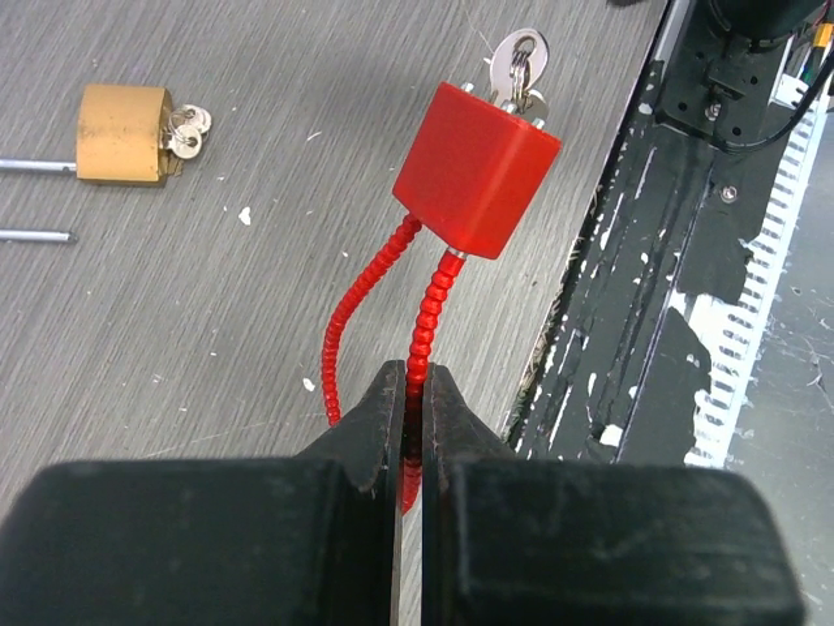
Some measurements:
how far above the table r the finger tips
Approximately 15.2 centimetres
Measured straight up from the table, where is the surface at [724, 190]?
Approximately 0.0 centimetres
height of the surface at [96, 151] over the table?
Approximately 1.6 centimetres
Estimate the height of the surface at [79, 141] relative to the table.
Approximately 1.7 centimetres
